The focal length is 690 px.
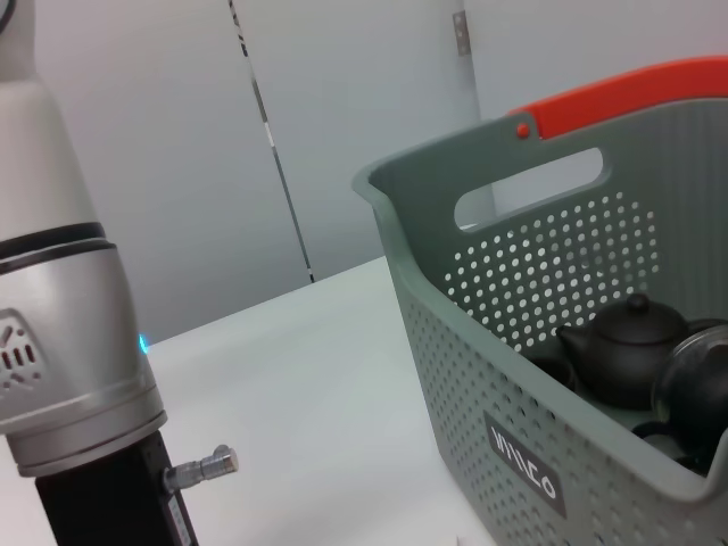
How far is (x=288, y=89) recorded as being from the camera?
28.85 inches

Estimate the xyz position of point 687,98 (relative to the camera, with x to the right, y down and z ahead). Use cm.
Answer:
(19.6, -11.1, 43.1)

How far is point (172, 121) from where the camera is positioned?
711 mm

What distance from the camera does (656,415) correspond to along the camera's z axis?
0.392 m

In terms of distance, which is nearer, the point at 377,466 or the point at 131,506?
the point at 131,506

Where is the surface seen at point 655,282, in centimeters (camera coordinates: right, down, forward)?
(19.7, 0.4, 48.2)

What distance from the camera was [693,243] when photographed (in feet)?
1.539

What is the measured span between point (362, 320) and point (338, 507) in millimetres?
233

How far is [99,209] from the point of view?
724 millimetres

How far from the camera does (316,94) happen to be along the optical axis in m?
0.743

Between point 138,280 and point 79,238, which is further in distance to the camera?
point 138,280

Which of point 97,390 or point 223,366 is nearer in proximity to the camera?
point 97,390

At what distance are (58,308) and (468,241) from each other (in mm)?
247

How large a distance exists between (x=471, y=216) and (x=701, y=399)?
489mm

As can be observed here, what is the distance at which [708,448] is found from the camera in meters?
0.362

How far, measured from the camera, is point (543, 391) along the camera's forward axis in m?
0.223

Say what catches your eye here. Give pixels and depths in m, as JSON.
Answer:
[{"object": "dark teapot", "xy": [625, 342], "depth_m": 0.425}, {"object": "bin", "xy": [512, 377], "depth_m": 0.236}]

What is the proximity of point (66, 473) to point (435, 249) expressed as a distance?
237mm
